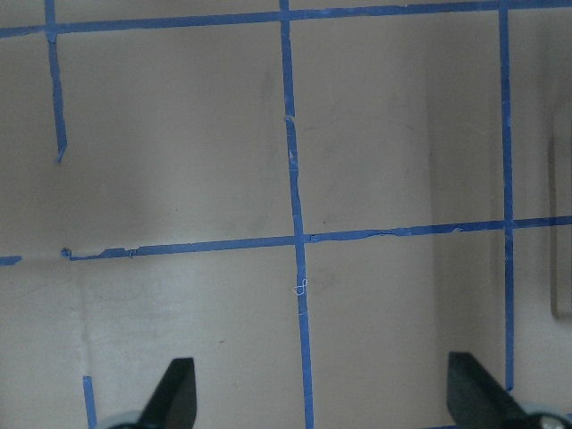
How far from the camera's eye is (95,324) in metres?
0.456

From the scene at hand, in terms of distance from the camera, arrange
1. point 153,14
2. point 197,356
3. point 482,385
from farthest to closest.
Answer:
point 197,356 → point 153,14 → point 482,385

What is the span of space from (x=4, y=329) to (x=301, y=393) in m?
0.336

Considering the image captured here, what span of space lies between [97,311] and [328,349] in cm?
25.9

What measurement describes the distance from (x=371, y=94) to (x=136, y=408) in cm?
43.5

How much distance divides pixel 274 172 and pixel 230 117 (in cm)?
7.5

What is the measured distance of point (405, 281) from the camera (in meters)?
0.467

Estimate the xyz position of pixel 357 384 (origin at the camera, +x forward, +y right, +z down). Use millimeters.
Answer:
(476, 79, 195)

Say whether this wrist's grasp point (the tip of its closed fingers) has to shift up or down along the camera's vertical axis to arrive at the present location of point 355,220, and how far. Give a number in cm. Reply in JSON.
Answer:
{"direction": "up", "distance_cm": 5.1}

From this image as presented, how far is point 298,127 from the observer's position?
446mm

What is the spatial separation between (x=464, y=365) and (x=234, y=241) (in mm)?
342

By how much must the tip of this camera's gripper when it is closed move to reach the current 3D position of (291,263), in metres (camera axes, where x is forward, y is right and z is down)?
(0.299, -0.007, -0.004)

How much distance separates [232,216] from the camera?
0.452 meters

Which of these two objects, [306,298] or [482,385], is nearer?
[482,385]

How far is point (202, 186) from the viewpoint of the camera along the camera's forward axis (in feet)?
1.468

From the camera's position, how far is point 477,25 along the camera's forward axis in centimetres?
44.4

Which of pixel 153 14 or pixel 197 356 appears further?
pixel 197 356

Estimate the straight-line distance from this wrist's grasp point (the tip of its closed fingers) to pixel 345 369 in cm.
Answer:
34.0

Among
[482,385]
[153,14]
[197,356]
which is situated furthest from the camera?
[197,356]

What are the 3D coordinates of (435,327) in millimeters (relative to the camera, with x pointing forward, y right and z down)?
(474, 168, 129)

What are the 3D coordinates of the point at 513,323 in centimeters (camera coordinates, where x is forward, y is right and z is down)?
(47.7, 26.0, 12.6)

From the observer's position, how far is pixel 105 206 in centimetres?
44.5

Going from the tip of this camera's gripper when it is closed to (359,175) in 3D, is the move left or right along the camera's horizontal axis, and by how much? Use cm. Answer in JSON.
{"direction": "right", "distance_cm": 6.7}

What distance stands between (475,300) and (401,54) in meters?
0.286

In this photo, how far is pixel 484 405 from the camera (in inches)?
4.60

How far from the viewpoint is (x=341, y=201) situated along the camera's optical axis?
0.456 meters

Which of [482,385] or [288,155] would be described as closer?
[482,385]
